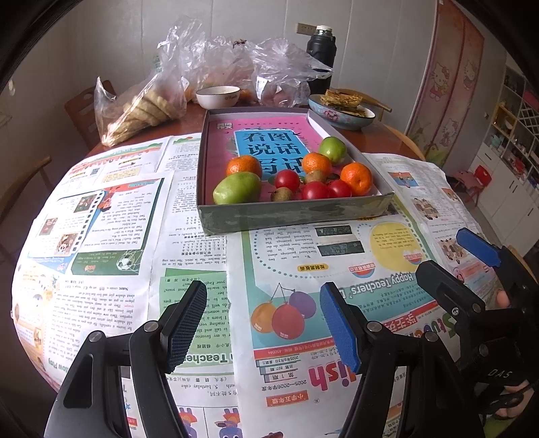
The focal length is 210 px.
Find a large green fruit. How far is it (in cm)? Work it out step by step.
Pixel: (240, 187)
Edges: (214, 189), (261, 185)
Apparent span = sqrt((261 - 214)^2 + (189 - 185)^2) = 47 px
Physical span ≈ 4.5 cm
Distance from the camera = focal length * physical span / apparent span = 210 * 4.5 / 47 = 20.1 cm
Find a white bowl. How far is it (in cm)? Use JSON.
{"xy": [214, 98], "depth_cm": 40.3}
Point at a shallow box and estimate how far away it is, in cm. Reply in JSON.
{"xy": [231, 131], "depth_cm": 35.1}
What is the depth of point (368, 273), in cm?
18.7
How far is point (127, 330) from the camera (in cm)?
13.4
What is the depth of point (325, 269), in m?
0.19
